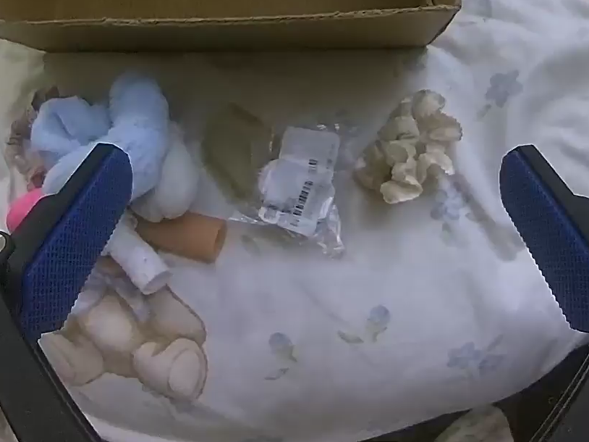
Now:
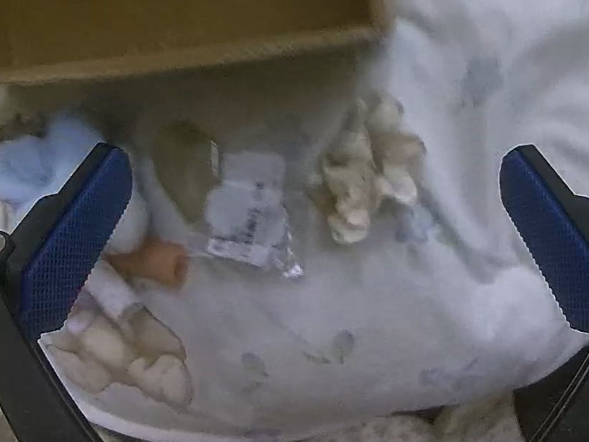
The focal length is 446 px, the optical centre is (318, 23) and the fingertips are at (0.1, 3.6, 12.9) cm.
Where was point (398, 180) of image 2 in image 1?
[439, 157]
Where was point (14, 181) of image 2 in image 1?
[59, 135]
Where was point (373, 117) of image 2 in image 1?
[418, 105]
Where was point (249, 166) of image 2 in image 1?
[307, 143]
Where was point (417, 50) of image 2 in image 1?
[449, 68]
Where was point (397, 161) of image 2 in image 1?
[438, 143]
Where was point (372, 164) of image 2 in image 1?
[417, 144]
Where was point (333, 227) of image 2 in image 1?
[386, 193]
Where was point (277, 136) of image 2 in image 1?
[329, 123]
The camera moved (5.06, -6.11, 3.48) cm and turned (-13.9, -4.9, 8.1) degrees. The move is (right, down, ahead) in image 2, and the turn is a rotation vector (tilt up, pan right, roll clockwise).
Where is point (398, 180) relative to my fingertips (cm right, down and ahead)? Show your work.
Match in image 1: (439, 157)
Lens distortion: small
With the camera's turn undone = (439, 157) rotated by (13.9, 4.9, -8.1) degrees = (486, 27)
Parallax in y = 27 - 180 = -153 px
Pixels from centre = 27 - 23 = 4 px
Depth = (focal length × move down - pixels from centre × move ahead) / parallax = (446 × (-6.11) - 4 × 3.48) / (-153) = (-2725.06 - 13.92) / (-153) = -2738.98 / (-153) = 17.9 cm
Right of the camera ≈ 3.4 cm
Down from the camera ≈ 6.6 cm
From the fingertips = (right, down, depth) - fingertips = (3.4, 6.6, 17.9) - (0.1, 3.6, 12.9) = (3.3, 3.0, 5.0) cm
Would closing now pinch that exact spot? no
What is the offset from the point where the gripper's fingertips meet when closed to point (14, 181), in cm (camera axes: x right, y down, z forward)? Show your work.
Match in image 1: (59, 135)
Lens distortion: too large to triangulate
Estimated depth ≈ 19.1 cm
Right of the camera ≈ -16.6 cm
Down from the camera ≈ 8.6 cm
From the fingertips = (right, down, depth) - fingertips = (-16.6, 8.6, 19.1) - (0.1, 3.6, 12.9) = (-16.7, 5.0, 6.2) cm
Would closing now pinch that exact spot? no
